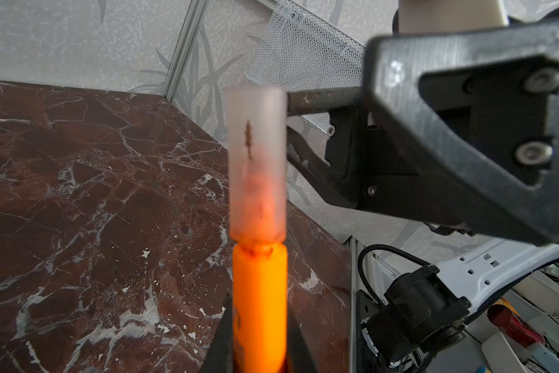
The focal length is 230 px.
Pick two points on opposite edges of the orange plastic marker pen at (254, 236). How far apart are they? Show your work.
Actual size ≈ 1.4 cm
Edge pixels: (231, 237), (285, 236)
Size in the image = √((285 − 231)² + (237 − 236)²) = 54 px
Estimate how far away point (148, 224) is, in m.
0.333
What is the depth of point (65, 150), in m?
0.355
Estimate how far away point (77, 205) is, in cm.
29.6
